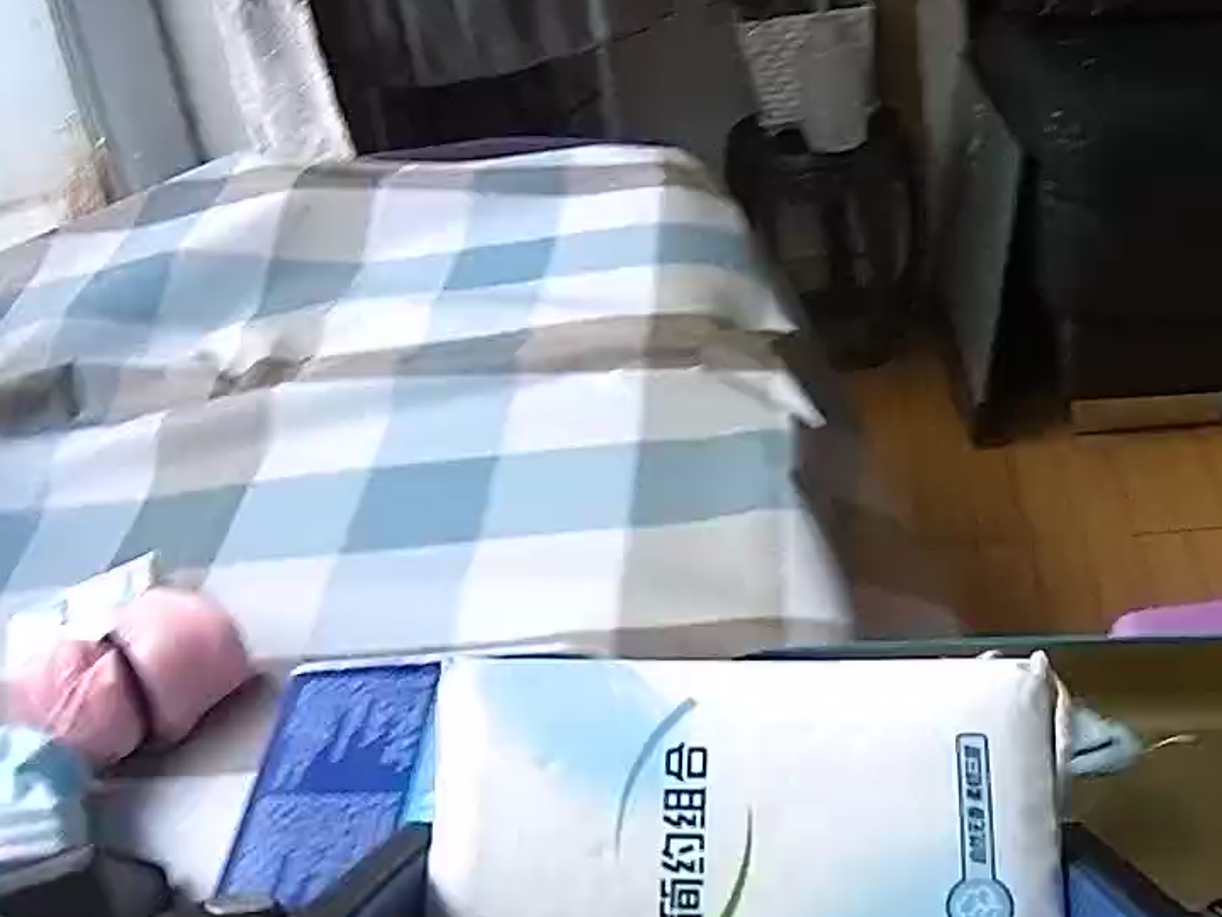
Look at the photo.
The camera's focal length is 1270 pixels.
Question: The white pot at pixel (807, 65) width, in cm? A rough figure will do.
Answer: 11cm

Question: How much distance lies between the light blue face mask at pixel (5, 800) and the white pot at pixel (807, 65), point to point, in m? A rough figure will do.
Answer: 0.97m

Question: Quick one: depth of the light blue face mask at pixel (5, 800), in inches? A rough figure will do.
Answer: 14in

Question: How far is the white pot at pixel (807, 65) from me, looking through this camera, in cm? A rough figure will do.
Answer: 112cm

